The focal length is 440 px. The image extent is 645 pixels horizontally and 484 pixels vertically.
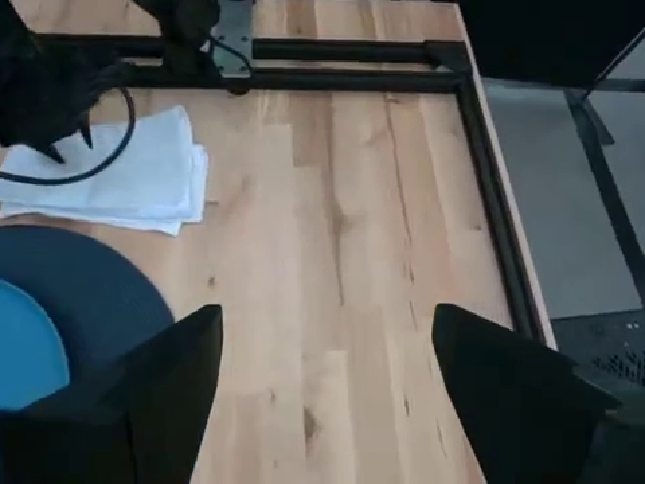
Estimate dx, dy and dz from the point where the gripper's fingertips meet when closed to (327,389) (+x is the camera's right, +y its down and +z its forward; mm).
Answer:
(3, 125, 314)

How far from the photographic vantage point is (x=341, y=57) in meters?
0.603

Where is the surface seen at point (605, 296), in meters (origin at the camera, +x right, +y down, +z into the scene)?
(0.904, 0.176, 1.466)

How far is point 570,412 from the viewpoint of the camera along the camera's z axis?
0.213ft

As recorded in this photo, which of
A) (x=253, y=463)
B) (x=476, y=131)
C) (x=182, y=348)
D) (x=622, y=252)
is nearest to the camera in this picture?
(x=182, y=348)

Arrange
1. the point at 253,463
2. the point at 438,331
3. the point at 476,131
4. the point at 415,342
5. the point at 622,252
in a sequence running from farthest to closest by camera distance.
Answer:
the point at 622,252
the point at 476,131
the point at 415,342
the point at 253,463
the point at 438,331

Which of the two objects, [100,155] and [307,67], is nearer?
[100,155]

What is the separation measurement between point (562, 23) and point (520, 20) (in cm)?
14.5

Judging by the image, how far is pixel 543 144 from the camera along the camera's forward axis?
1.708m

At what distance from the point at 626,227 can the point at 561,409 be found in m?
1.837

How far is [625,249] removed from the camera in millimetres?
1554

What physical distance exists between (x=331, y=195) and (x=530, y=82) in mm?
1580

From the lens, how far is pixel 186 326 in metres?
0.087

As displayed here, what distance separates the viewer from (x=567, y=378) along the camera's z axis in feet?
0.229

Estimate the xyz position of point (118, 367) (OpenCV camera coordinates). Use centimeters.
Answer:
(-3.3, 2.0, 6.7)

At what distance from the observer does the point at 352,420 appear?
1.363ft

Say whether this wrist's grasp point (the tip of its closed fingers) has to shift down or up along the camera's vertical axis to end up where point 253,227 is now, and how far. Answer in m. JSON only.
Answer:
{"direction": "up", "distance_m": 0.035}

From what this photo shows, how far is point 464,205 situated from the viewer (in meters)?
0.539

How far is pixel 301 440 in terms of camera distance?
401 millimetres

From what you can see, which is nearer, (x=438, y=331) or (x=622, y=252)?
(x=438, y=331)

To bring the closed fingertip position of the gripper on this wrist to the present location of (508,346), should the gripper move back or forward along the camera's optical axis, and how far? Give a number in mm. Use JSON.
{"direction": "back", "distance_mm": 27}

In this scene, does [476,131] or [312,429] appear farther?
[476,131]

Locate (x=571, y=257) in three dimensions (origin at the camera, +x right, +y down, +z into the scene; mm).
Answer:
(825, 52, 1511)

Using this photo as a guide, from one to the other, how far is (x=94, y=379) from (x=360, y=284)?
1.381 feet

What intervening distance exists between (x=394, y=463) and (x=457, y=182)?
0.331m

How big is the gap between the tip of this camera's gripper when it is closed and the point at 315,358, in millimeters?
340

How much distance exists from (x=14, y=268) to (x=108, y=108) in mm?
230
